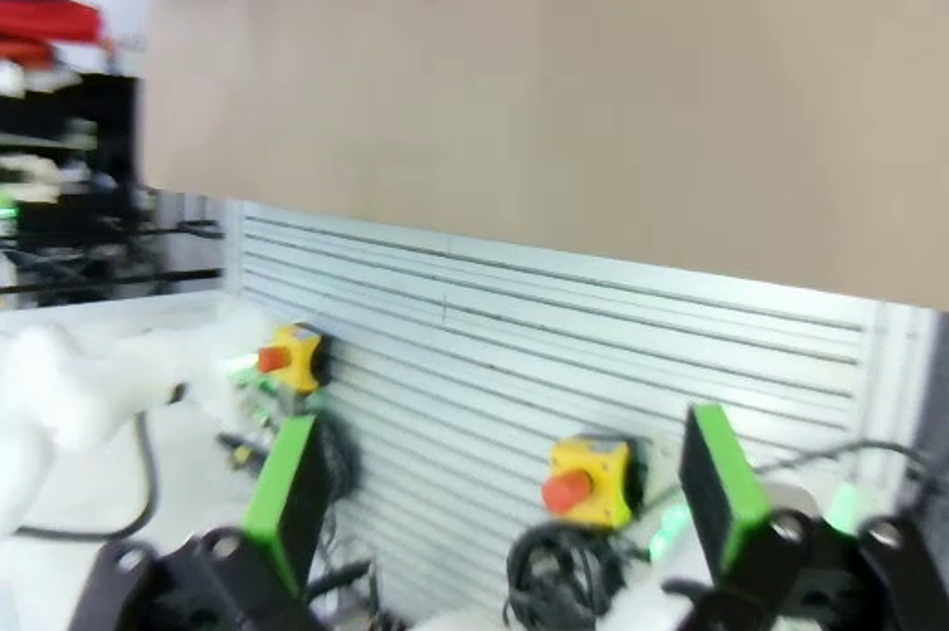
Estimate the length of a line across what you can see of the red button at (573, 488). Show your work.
Real size: about 4.9 cm
Endpoints: (543, 499), (592, 482)
Size in the image = sqrt((592 - 543)^2 + (499 - 482)^2) = 52 px
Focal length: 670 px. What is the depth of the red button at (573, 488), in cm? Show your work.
Distance = focal length * real size / size in the image = 670 * 4.9 / 52 = 63.1 cm
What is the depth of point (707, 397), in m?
0.599
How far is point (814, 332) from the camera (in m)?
0.536
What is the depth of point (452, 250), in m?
0.786
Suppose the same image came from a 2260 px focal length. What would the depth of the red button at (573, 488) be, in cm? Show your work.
Distance = focal length * real size / size in the image = 2260 * 4.9 / 52 = 213.0 cm
